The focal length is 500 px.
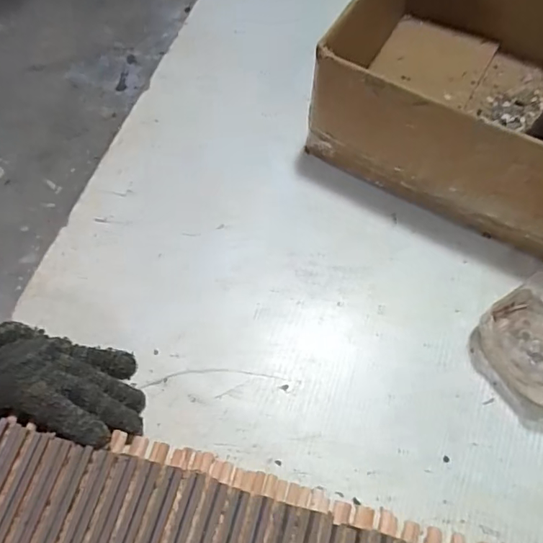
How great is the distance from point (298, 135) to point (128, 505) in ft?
1.326

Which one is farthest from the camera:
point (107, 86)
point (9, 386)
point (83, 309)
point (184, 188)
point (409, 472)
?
point (107, 86)

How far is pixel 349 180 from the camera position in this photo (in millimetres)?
528

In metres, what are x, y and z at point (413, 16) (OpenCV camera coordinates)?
(0.166, -0.301, 0.617)

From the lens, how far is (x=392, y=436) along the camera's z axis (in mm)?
414

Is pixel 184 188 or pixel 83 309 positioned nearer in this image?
pixel 83 309

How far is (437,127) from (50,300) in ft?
1.238

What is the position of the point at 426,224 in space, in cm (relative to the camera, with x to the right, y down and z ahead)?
(15.4, -4.6, 50.5)

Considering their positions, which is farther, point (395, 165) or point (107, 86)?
point (107, 86)

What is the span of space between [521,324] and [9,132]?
1697 mm

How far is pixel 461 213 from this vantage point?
48.8 centimetres

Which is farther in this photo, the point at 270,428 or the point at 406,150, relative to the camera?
the point at 406,150

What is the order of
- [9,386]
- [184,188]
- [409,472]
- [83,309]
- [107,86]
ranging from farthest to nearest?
[107,86] > [184,188] > [83,309] > [409,472] > [9,386]

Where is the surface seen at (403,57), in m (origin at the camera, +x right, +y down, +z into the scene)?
(0.151, -0.245, 0.595)

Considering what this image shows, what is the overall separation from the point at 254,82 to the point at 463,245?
0.292 m

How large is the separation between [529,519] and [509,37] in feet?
1.661

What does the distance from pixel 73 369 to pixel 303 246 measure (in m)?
0.242

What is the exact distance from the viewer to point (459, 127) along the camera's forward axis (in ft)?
1.342

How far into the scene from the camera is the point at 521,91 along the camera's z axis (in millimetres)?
585

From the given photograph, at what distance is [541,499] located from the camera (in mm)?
394

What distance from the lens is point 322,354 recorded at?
44.3 cm

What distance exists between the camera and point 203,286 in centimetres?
47.4

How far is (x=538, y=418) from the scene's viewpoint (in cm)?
42.3
